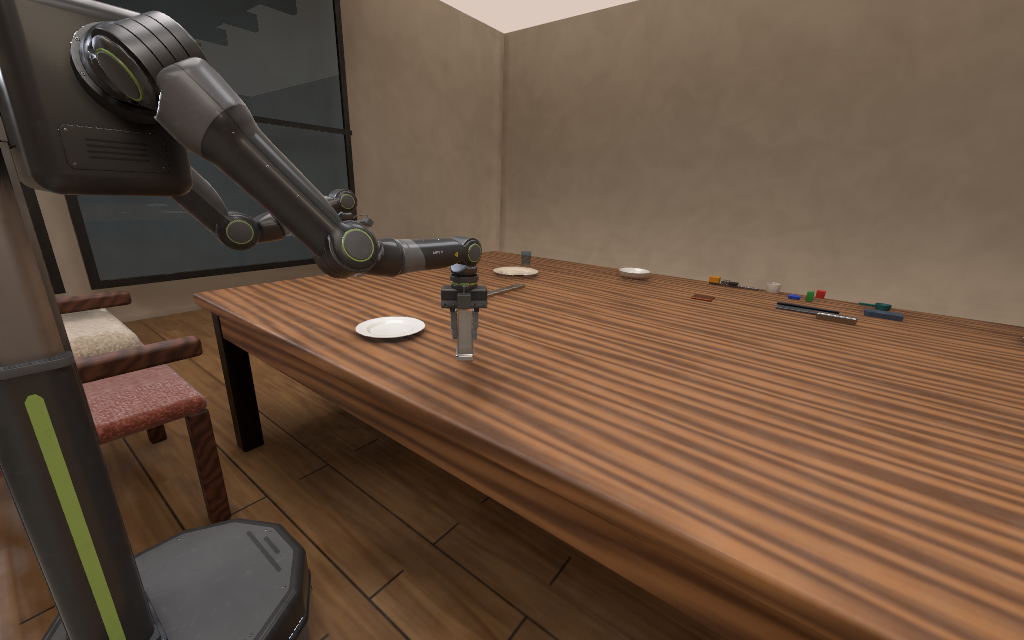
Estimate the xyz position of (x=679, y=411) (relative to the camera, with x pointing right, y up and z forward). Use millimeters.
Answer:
(372, -203, 899)

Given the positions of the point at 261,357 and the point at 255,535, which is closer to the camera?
the point at 255,535

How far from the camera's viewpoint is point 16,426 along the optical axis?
637mm

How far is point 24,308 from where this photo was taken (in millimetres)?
627

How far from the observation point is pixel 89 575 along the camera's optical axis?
747 mm

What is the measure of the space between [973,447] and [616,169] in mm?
5632

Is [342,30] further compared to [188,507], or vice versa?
[342,30]

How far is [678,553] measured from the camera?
58.0 cm

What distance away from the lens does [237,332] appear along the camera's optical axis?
1.60 m

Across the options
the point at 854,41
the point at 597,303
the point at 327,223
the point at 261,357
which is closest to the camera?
the point at 327,223

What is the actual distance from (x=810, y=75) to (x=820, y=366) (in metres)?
4.82

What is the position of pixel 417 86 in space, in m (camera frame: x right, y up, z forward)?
(-1.259, 3.110, 5.400)

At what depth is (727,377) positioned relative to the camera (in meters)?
1.08

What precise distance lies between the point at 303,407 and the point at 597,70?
18.954 feet

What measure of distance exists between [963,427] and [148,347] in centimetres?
204.9

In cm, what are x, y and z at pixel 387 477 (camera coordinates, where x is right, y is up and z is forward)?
(-54.2, -68.5, 176.4)

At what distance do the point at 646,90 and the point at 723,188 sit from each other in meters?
1.67

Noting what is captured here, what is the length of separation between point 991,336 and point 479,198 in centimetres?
614.1

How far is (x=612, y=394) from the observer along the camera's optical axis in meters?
0.97

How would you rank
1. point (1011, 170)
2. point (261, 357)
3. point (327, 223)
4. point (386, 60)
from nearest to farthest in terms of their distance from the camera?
point (327, 223) < point (261, 357) < point (1011, 170) < point (386, 60)

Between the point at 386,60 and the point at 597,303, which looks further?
the point at 386,60

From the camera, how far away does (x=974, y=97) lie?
371.9 centimetres

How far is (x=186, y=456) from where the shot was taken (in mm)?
1854
